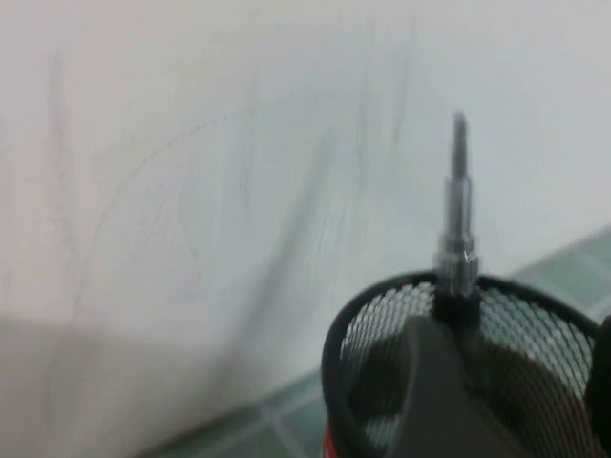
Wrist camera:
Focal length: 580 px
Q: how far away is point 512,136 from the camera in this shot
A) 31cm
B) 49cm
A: A
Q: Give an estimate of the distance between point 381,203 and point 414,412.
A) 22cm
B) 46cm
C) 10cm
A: A
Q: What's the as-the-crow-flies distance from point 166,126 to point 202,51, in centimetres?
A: 3cm.
